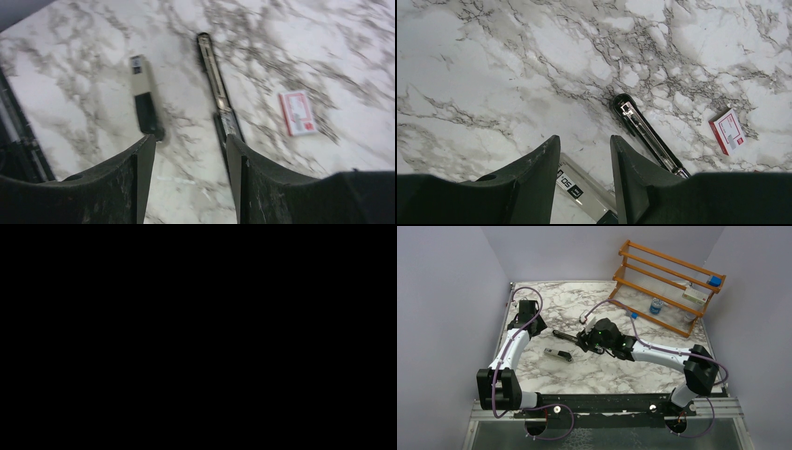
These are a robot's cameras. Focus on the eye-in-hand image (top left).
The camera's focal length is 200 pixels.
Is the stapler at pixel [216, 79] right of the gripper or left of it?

Pretty sure it's right.

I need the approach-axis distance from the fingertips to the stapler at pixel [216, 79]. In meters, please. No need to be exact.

About 0.16 m, forward only.

